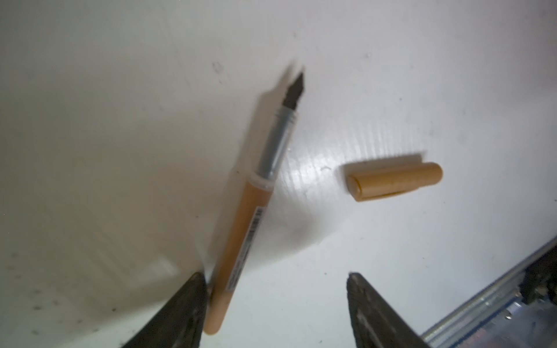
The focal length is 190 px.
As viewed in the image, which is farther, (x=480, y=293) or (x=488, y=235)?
(x=480, y=293)

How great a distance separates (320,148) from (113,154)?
0.079 m

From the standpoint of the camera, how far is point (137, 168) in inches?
2.75

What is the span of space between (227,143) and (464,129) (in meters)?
0.138

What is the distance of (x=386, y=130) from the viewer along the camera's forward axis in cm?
9.8

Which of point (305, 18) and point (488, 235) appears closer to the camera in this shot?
point (305, 18)

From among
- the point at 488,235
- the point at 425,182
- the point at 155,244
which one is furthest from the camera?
the point at 488,235

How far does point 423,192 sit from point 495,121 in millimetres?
63

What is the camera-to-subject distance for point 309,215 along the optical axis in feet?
0.336

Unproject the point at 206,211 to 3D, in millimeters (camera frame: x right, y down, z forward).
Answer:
(-31, 15, 84)

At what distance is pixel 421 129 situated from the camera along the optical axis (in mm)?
105

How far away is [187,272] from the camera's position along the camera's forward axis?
3.60 inches

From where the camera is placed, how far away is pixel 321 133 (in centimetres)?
8.7

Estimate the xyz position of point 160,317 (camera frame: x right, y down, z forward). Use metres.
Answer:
(-0.040, 0.046, 0.067)

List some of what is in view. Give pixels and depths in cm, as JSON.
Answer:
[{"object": "brown cap", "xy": [394, 180], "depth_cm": 10.0}]

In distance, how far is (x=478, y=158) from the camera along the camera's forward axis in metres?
0.130

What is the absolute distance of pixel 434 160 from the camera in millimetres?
117

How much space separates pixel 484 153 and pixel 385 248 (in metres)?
0.090
